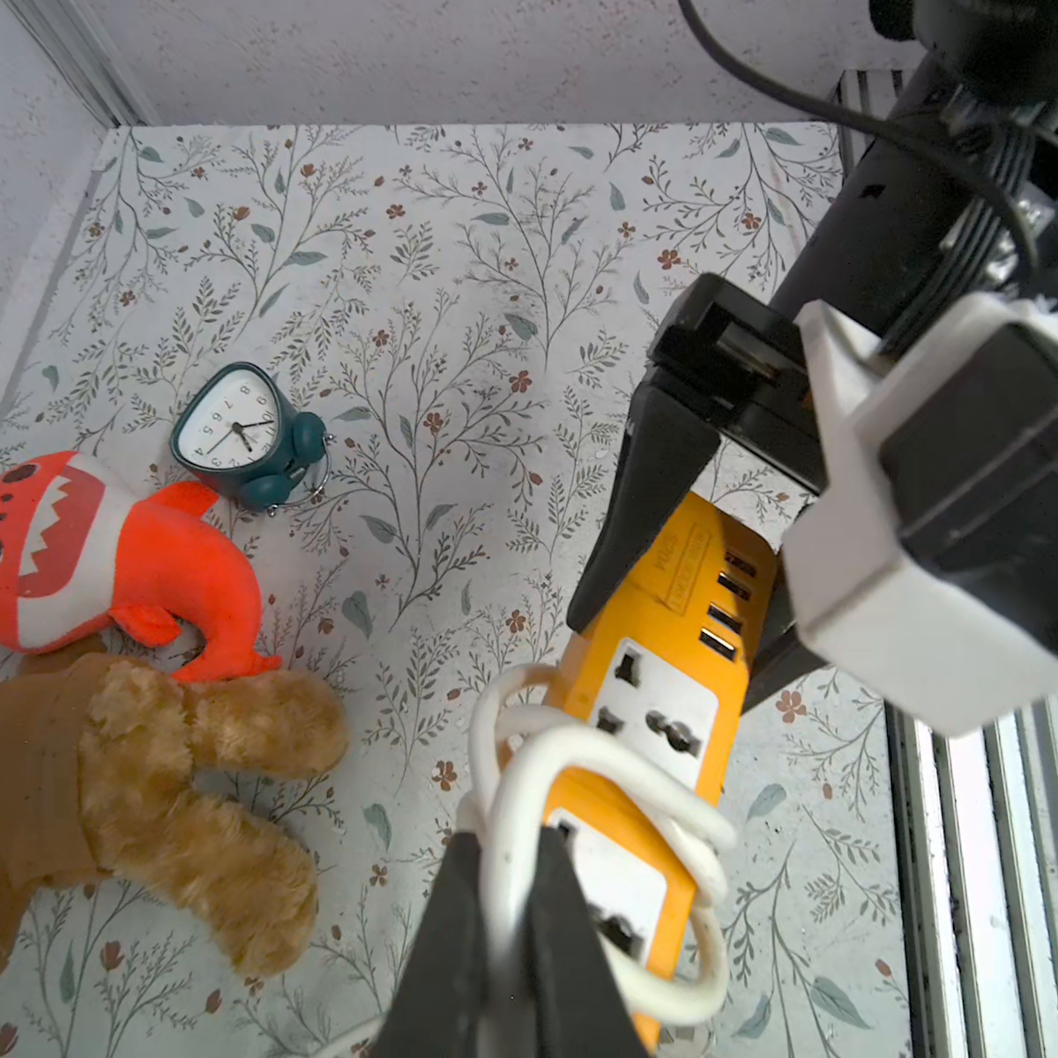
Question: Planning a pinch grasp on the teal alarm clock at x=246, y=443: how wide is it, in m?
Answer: Looks like 0.097 m.

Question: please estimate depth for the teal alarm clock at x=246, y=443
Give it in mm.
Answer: It's about 424 mm away.

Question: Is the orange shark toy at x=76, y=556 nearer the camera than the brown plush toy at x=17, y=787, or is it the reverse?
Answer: I'd say the brown plush toy.

